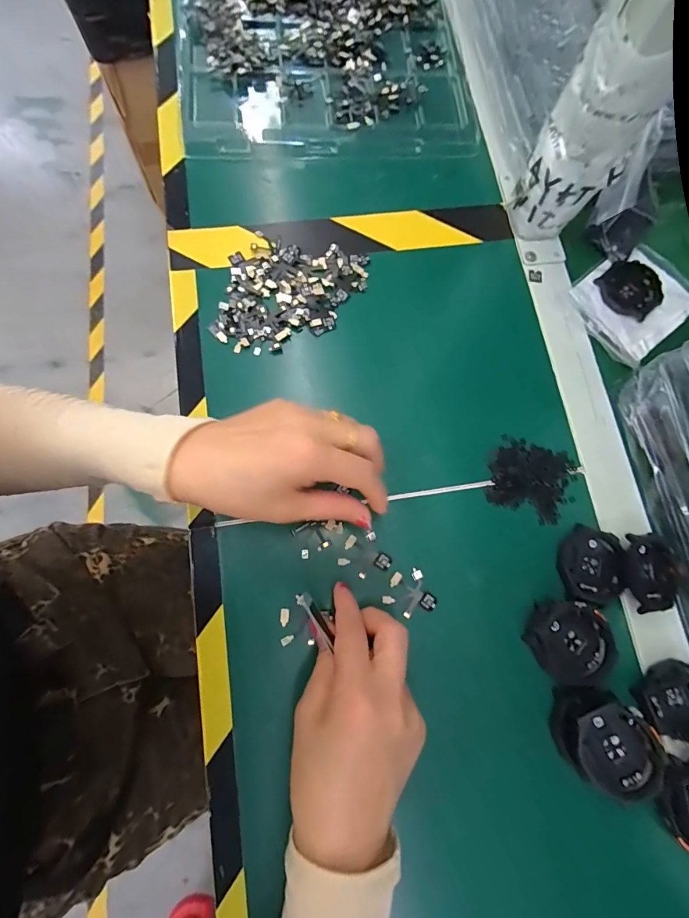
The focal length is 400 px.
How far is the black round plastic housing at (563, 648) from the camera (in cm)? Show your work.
Endpoints: (522, 640), (614, 640)
Actual size ≈ 6.3 cm
Size in the image = 614 - 522 = 92 px
Distance = focal length * actual size / size in the image = 400 * 6.3 / 92 = 27.4 cm
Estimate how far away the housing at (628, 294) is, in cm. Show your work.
Endpoints: (610, 265), (653, 311)
Actual size ≈ 5.5 cm
Size in the image = sqrt((653 - 610)^2 + (311 - 265)^2) = 63 px
Distance = focal length * actual size / size in the image = 400 * 5.5 / 63 = 34.9 cm
